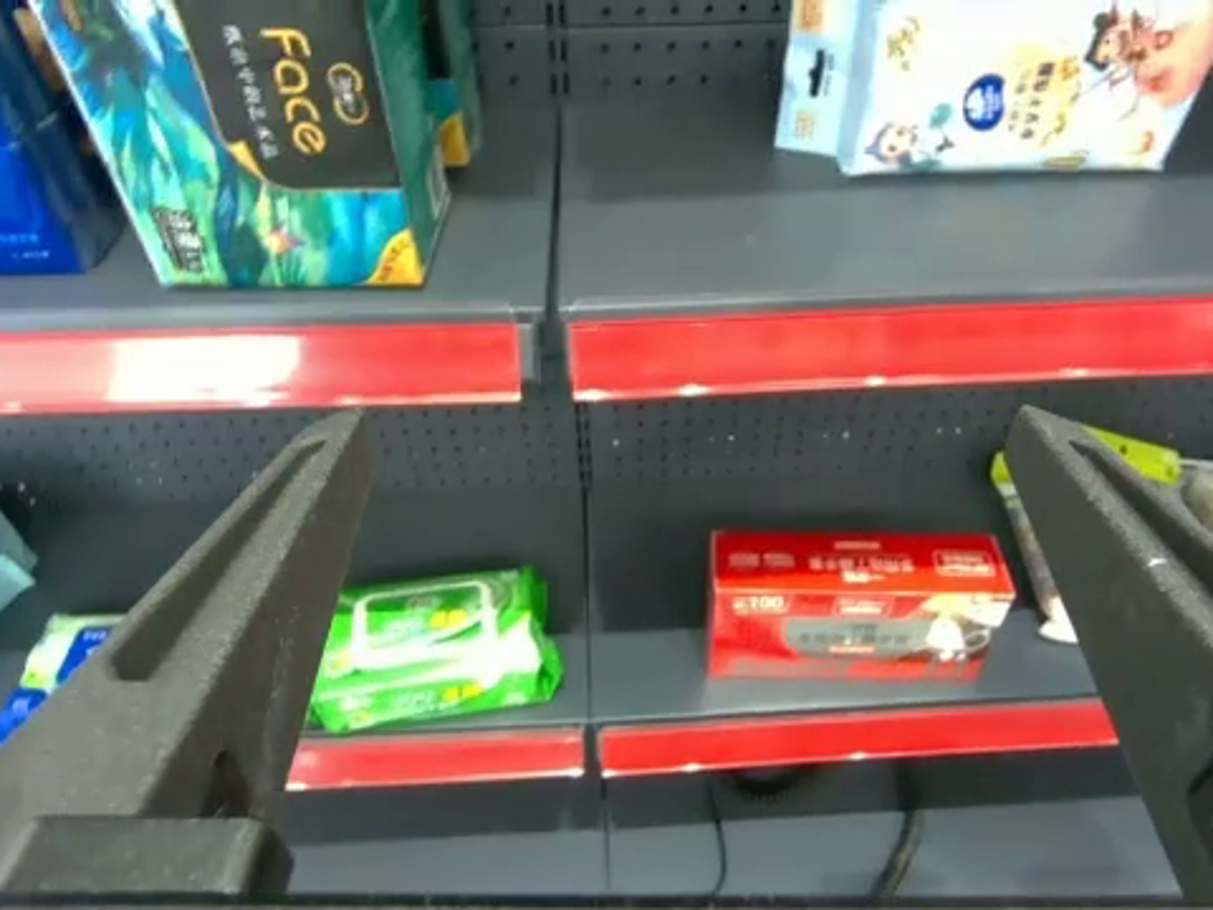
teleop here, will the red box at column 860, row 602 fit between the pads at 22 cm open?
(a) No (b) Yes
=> b
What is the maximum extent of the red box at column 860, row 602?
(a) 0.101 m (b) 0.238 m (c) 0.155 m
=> b
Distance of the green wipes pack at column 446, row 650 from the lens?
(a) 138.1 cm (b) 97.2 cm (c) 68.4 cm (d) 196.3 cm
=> c
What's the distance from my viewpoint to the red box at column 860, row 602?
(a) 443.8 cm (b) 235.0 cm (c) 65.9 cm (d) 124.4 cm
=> c
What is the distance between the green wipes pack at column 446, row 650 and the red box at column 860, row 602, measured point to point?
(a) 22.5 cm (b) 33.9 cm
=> b
